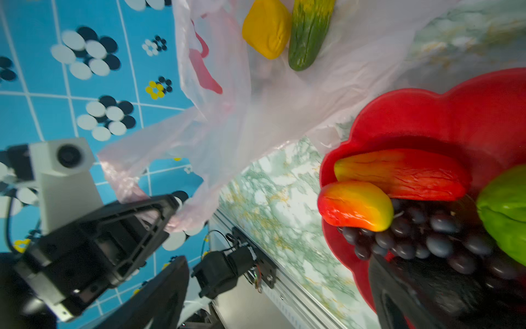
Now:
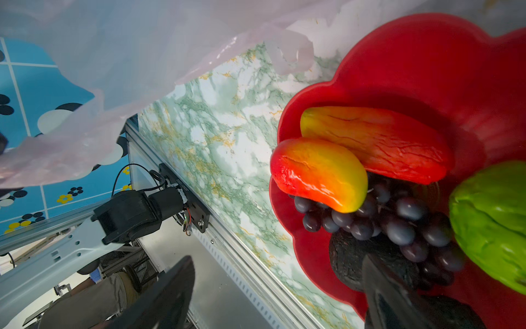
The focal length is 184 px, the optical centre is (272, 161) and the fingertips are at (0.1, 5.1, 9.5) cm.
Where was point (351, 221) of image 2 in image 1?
[393, 242]
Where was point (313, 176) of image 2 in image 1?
[347, 207]
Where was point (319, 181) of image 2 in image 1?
[352, 209]
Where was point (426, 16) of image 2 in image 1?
[393, 92]
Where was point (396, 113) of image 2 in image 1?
[407, 149]
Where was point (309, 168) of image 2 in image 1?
[343, 201]
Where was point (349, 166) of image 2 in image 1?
[372, 195]
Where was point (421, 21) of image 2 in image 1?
[391, 95]
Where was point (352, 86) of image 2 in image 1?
[366, 139]
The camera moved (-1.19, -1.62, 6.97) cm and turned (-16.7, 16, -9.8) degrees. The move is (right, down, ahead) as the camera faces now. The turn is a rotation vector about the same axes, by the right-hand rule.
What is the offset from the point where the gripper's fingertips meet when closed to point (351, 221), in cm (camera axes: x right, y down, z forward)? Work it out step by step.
Same point in image 1: (393, 242)
Lens distortion: small
Without the rotation = (393, 242) rotated by (16.7, -16, 9.8) degrees = (315, 190)
Disparity in x = 315 - 351 = -36 px
Pixels from centre = 315 - 272 = 43 px
Depth = (focal length · move right - pixels from centre · move ahead) / disparity = (184 · (-1.19) - 43 · 6.97) / (-36) = (-218.96 - 299.71) / (-36) = -518.67 / (-36) = 14.4 cm
Right of the camera ≈ 6.1 cm
Down from the camera ≈ 4.4 cm
Offset = (right, down, depth) - fingertips = (6.1, 4.4, 14.4) - (0.1, 5.1, 9.5) = (6.0, -0.7, 4.9) cm
Is that point where the fingertips would close? no
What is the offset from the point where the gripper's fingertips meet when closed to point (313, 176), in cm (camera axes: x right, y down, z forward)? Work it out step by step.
Same point in image 1: (347, 207)
Lens distortion: small
Without the rotation = (347, 207) rotated by (16.7, -16, 9.8) degrees = (287, 158)
Disparity in x = 287 - 313 = -26 px
Pixels from centre = 287 - 272 = 15 px
Depth = (focal length · move right - pixels from centre · move ahead) / disparity = (184 · (-1.19) - 15 · 6.97) / (-26) = (-218.96 - 104.55) / (-26) = -323.51 / (-26) = 12.4 cm
Right of the camera = (x - centre x) · depth / focal length = (313 - 272) · 12.4 / 184 = 2.8 cm
Down from the camera = (y - centre y) · depth / focal length = (176 - 161) · 12.4 / 184 = 1.0 cm
Offset = (right, down, depth) - fingertips = (2.8, 1.0, 12.4) - (0.1, 5.1, 9.5) = (2.7, -4.1, 2.9) cm
Is that point where the fingertips would close? no
